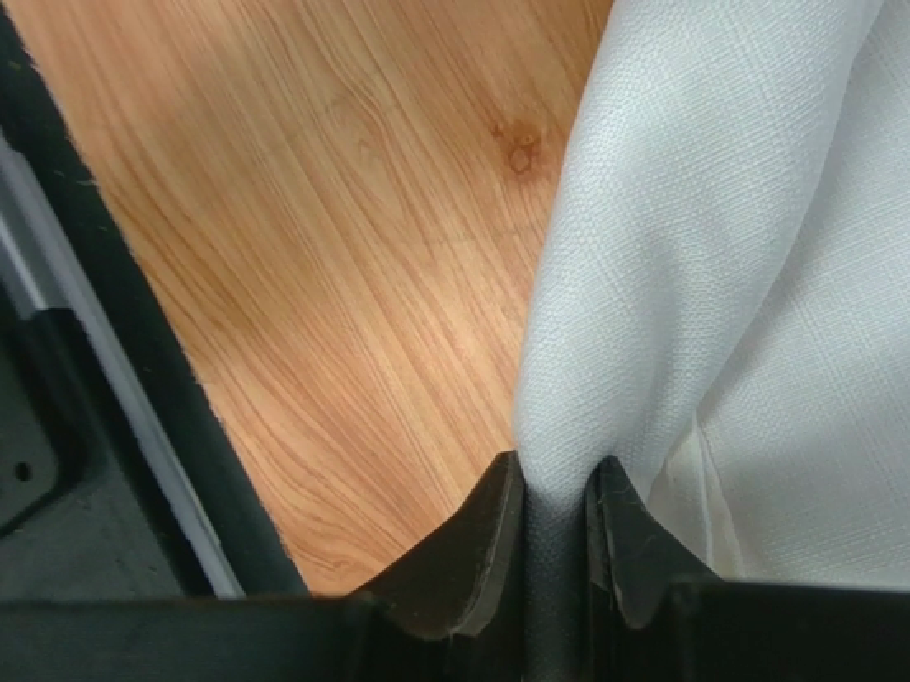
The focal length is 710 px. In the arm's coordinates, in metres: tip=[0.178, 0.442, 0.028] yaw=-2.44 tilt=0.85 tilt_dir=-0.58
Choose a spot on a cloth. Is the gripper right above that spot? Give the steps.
Cloth: at (894, 330)
Going straight down, the gripper lands at: (575, 458)
Offset right in the picture ~ 0.068 m
Offset up in the picture ~ 0.031 m
Picture right, in the arm's axes = (cos(yaw), sin(yaw)) = (cos(-2.44), sin(-2.44)) = (-0.764, -0.645)
Picture up, in the arm's axes = (-sin(yaw), cos(yaw)) = (0.645, -0.764)
Move = offset right * picture right + offset up * picture up = 0.068 * (-0.764, -0.645) + 0.031 * (0.645, -0.764) = (-0.032, -0.068) m
Goal = tip + move = (0.178, 0.442) + (-0.032, -0.068) = (0.146, 0.374) m
Length of the move = sqrt((-0.032)**2 + (-0.068)**2) = 0.075 m
Lined up (within 0.02 m)? 0.075 >= 0.02, so no
